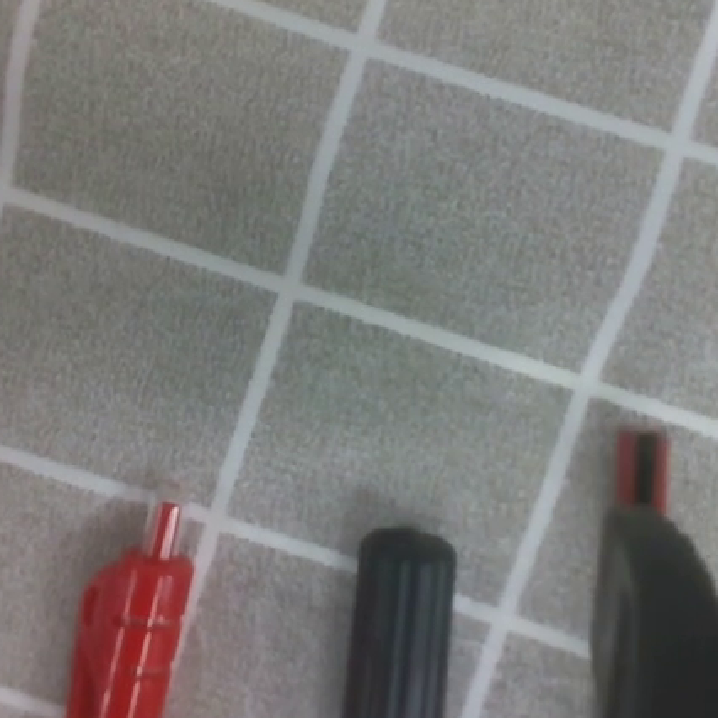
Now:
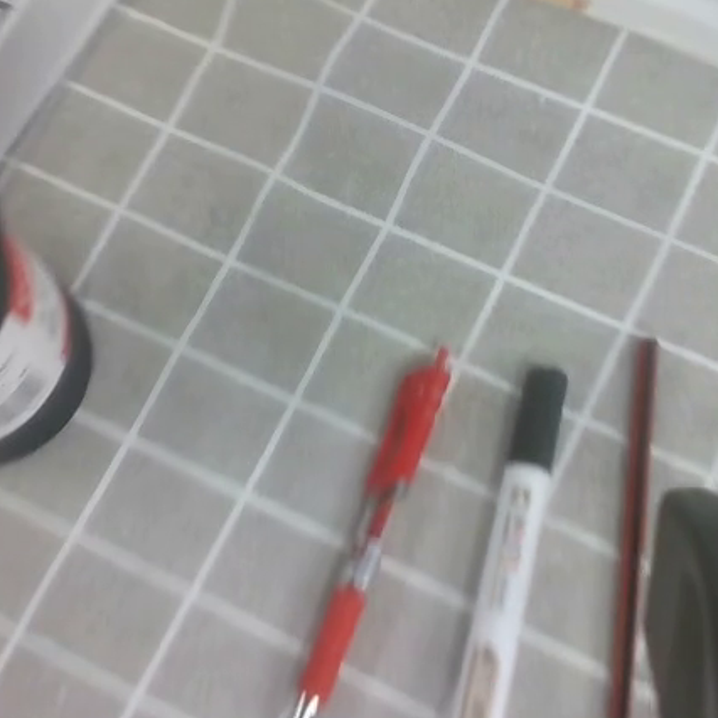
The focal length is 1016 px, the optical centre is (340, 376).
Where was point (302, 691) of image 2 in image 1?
out of view
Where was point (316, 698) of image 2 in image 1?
out of view
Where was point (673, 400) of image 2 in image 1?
[706, 549]
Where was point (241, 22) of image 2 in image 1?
out of view
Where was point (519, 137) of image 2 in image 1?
out of view
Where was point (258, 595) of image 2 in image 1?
out of view
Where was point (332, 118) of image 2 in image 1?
out of view
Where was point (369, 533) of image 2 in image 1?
out of view
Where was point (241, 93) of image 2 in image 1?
out of view
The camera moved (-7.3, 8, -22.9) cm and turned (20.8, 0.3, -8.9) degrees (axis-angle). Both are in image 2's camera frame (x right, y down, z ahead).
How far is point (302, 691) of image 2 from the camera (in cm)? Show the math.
In image 1: out of view, so can't triangulate
Estimated depth: about 34.2 cm
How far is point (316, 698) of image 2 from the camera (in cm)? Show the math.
In image 1: out of view, so can't triangulate
Estimated depth: about 34.1 cm
